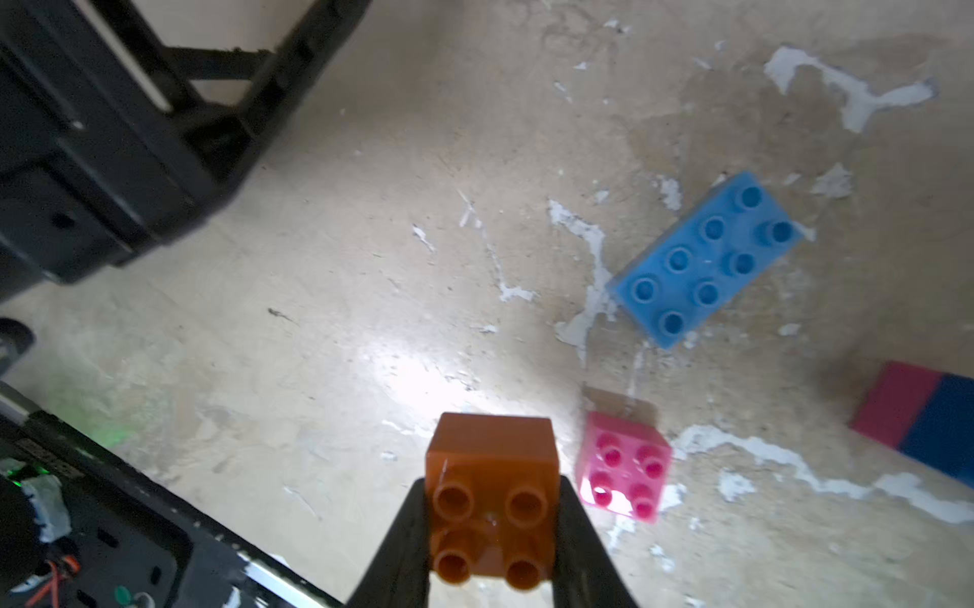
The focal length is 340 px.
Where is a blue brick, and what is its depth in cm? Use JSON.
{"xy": [701, 262], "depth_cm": 13.3}
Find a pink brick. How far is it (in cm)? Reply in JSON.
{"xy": [624, 457], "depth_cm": 13.8}
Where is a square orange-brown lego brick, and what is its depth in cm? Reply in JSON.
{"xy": [492, 457], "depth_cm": 7.9}
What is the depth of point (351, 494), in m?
0.182
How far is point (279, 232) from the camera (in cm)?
17.8
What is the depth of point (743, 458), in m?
0.153
